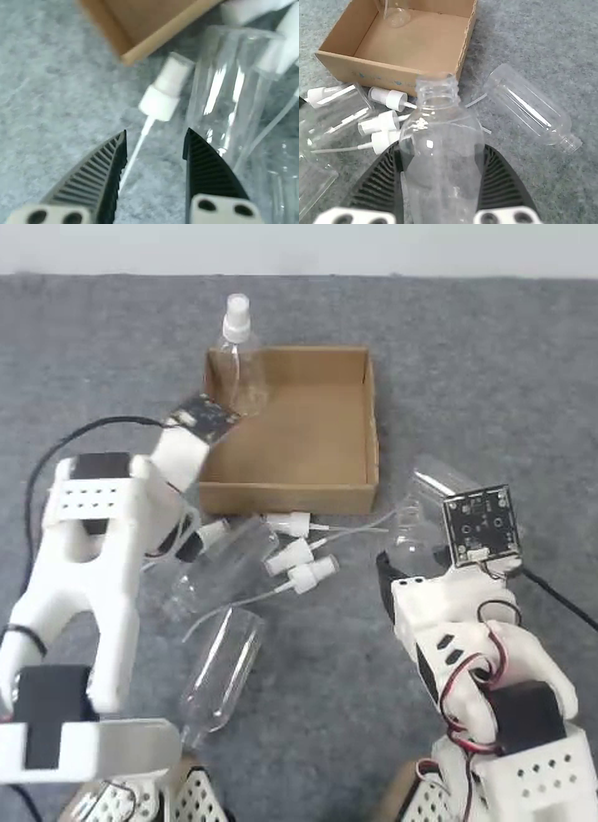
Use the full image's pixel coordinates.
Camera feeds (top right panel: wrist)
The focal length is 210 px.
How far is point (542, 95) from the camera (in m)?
0.27
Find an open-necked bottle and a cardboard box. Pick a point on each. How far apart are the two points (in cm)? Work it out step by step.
Open-necked bottle: at (439, 121), depth ≈ 11.1 cm
Cardboard box: at (392, 70), depth ≈ 21.9 cm
Offset in the image plane ≈ 7.3 cm
Depth offset = 21.9 − 11.1 = 10.8 cm
Straight-line distance = √(offset in the image plane² + depth offset²) = √(7.3² + 10.8²) = 13.0 cm
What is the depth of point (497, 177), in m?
0.10
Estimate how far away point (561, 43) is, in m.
0.31
